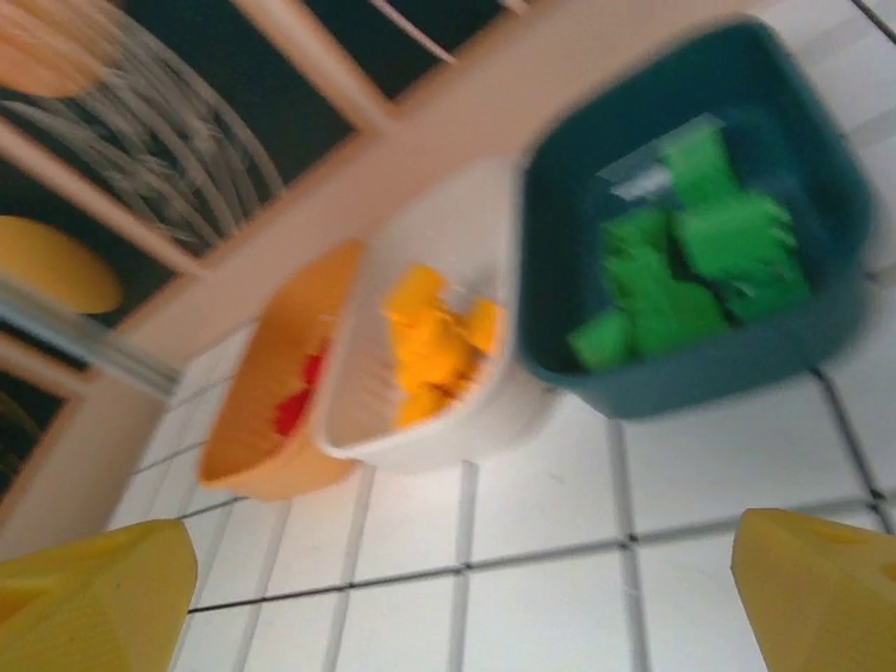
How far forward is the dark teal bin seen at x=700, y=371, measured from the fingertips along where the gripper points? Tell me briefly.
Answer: It's 5.4 inches.
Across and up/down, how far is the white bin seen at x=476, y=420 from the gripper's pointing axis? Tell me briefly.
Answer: You'd move 0.5 inches right and 4.0 inches down.
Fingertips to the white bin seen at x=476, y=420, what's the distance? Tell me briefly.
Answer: Approximately 8.4 inches.
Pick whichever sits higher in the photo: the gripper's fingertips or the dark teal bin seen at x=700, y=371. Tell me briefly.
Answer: In the photo, the dark teal bin seen at x=700, y=371 appears higher than the gripper's fingertips.
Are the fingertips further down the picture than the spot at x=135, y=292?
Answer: Yes.
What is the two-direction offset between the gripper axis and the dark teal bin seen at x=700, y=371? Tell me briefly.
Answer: Shift 4.1 inches right and 1.7 inches down.
